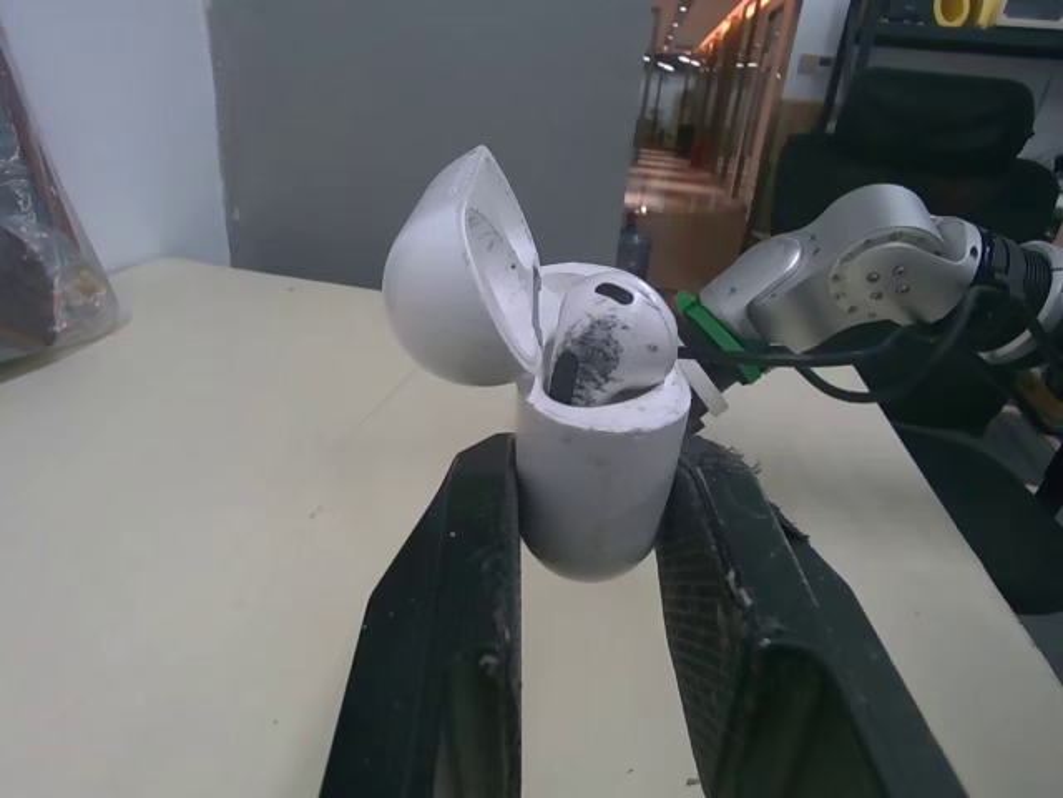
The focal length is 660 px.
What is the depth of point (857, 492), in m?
0.384
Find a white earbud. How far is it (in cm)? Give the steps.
Location: (615, 353)
Endpoints: (605, 403), (628, 275)
Span in the image = sqrt((628 - 605)^2 + (403 - 275)^2) = 130 px
Actual span ≈ 1.5 cm
Depth = focal length * actual span / span in the image = 660 * 1.5 / 130 = 7.6 cm
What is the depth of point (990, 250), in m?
0.307
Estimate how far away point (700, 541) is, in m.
0.070
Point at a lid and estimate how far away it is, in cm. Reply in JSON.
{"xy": [462, 261], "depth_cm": 6.8}
